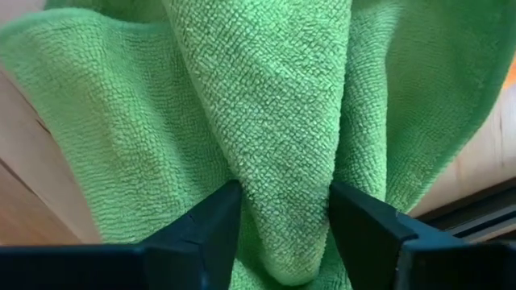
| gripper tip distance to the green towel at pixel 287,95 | 0.040 m. |
